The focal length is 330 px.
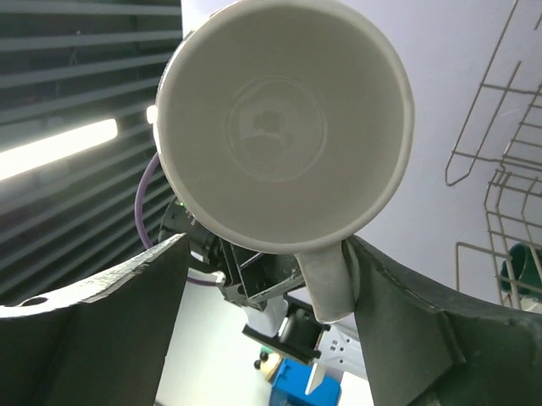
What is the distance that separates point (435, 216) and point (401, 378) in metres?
0.692

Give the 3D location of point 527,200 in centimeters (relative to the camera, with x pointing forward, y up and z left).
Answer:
(61.2, 0.2, -46.4)

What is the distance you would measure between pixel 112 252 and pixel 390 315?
3008mm

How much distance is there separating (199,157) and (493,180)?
26.26 inches

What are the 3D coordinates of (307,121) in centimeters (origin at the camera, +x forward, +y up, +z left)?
(14.0, 3.4, -1.3)

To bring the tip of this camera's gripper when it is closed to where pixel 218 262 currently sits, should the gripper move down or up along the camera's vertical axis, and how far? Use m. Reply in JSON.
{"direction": "down", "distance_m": 0.043}

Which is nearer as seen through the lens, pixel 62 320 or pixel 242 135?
pixel 62 320

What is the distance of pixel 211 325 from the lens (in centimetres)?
303.4

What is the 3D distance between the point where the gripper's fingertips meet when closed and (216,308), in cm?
323.5

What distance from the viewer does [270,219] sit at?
128mm

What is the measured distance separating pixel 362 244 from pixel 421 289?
43 mm

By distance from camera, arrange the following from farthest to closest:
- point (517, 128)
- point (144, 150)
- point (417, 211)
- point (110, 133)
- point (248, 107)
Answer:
1. point (144, 150)
2. point (110, 133)
3. point (417, 211)
4. point (517, 128)
5. point (248, 107)

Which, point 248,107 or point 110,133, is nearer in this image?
point 248,107

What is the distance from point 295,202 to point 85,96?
2.233 meters

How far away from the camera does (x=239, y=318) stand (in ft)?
10.138

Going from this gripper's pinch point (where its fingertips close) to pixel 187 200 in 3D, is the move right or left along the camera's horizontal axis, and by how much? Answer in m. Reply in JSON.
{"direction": "left", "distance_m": 0.025}

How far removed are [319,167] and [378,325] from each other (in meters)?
0.066

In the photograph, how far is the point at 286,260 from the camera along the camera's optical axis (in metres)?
0.204

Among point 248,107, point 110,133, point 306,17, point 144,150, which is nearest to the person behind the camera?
point 306,17

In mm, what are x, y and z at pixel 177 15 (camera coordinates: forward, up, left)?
(2527, 1423, 765)

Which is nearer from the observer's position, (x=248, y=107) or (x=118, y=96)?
(x=248, y=107)

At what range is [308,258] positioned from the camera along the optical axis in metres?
0.132

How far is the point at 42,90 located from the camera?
5.655 ft

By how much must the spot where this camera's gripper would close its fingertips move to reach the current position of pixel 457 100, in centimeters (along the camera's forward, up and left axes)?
(44.1, 19.9, -32.7)

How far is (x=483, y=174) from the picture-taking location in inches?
24.73

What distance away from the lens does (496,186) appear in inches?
24.67

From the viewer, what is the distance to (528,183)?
60.1 centimetres
